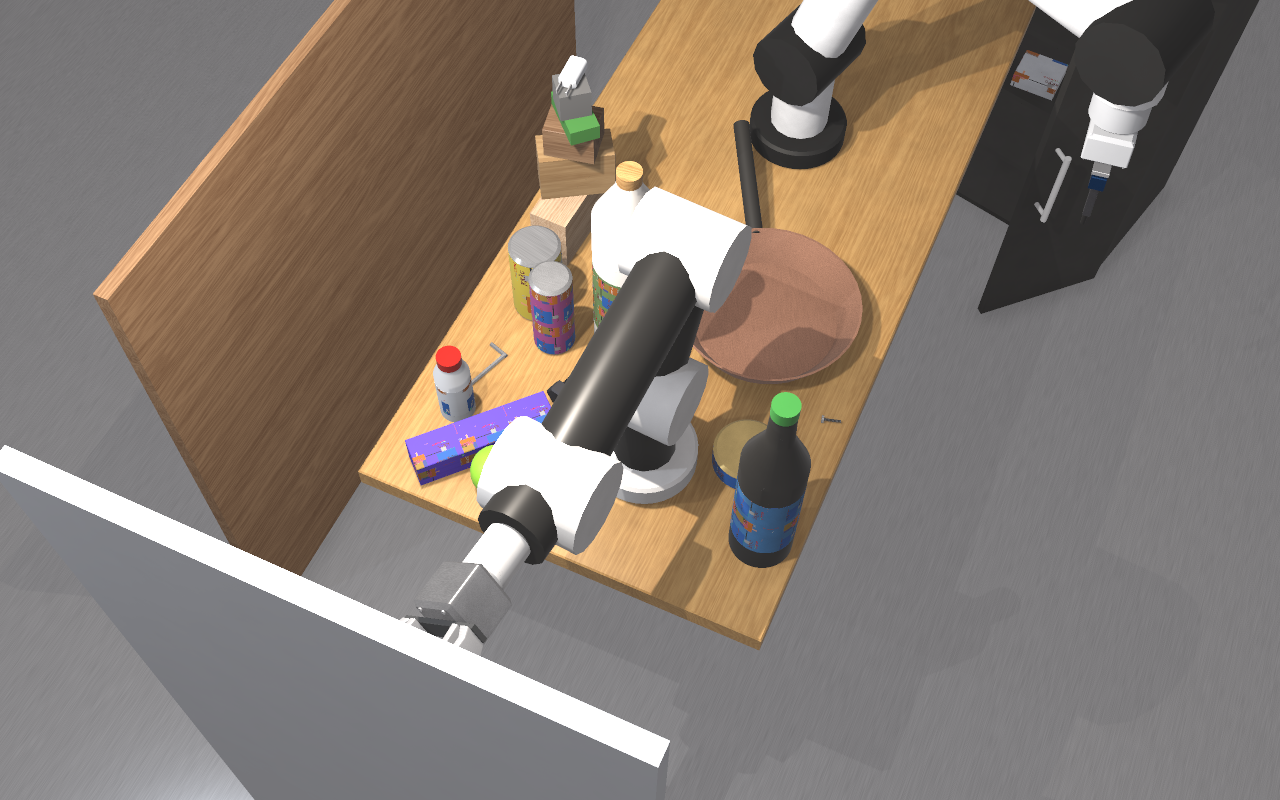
How much distance separates the camera from the hex key at pixel x=493, y=364?
A) 1.75 m
B) 1.13 m
C) 4.16 m
D) 2.70 m
Answer: A
distance from camera to the spot at pixel x=250, y=145?
A) 1.71 m
B) 0.53 m
C) 0.95 m
D) 0.29 m
Answer: A
Find the distance between the box at pixel x=468, y=438 and the camera.
A) 0.97 m
B) 1.65 m
C) 2.81 m
D) 4.79 m
Answer: B
please estimate depth for the spot at pixel x=650, y=388
A) 3.19 m
B) 1.49 m
C) 2.18 m
D) 4.66 m
Answer: B
Checking: how far is the block at pixel x=576, y=173 from my camera right now?
A) 0.84 m
B) 1.76 m
Answer: B
Between the can at pixel x=552, y=307 and the spot at pixel x=403, y=180, what's closest to the camera?
A) the spot at pixel x=403, y=180
B) the can at pixel x=552, y=307
Answer: B
Depth-wise, which is further back, the spot at pixel x=34, y=10 or the spot at pixel x=631, y=488?
A) the spot at pixel x=34, y=10
B) the spot at pixel x=631, y=488
Answer: A
